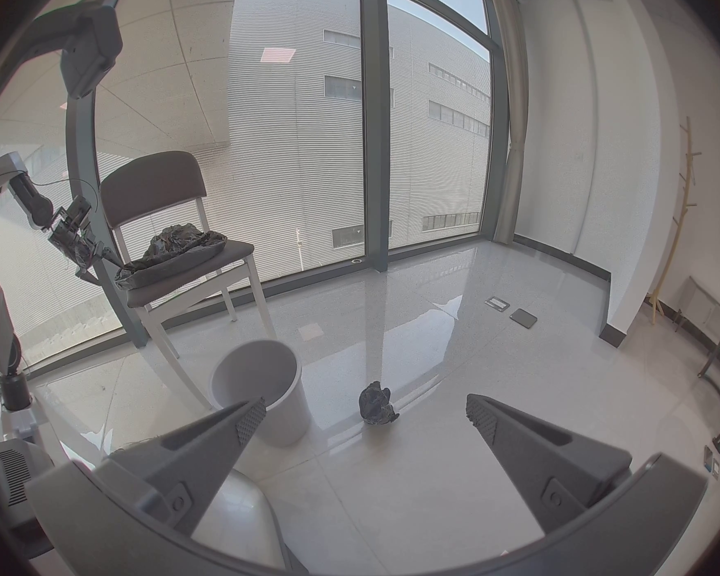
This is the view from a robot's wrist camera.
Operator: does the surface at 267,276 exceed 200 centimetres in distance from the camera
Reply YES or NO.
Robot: NO.
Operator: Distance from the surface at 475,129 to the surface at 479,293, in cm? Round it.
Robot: Around 160 centimetres.
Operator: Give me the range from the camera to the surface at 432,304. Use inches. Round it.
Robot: 42 inches from the camera.
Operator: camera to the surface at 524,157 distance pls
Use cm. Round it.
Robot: Close to 164 centimetres.
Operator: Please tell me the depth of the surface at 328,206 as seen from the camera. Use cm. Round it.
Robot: The depth is 121 centimetres.
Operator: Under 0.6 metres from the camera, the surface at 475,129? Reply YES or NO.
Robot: NO.
